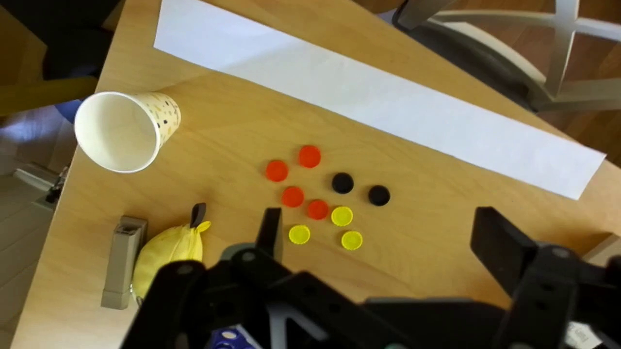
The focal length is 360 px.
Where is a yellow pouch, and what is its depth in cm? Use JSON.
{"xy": [175, 245], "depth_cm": 51.6}
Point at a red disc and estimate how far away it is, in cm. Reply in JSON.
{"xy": [309, 156], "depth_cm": 50.1}
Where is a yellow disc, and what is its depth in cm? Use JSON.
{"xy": [352, 236], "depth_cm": 54.7}
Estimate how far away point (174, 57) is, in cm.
46.3
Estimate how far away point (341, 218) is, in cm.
53.4
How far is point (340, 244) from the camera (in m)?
0.557
